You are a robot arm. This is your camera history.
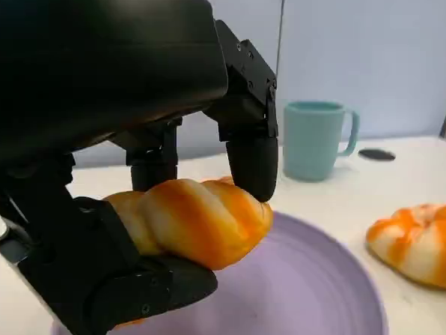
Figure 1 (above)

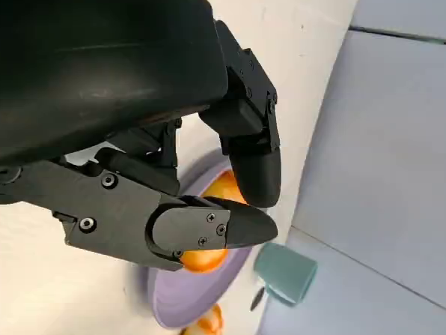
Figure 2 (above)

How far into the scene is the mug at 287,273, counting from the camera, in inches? 19.3 inches
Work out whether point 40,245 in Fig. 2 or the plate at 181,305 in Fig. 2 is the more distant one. the plate at 181,305 in Fig. 2
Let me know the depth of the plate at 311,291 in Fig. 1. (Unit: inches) 8.4 inches
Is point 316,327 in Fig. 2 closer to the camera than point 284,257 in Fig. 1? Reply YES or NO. NO
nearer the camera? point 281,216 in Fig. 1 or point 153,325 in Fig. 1 point 153,325 in Fig. 1
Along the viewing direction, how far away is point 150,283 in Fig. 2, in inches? 9.4 inches
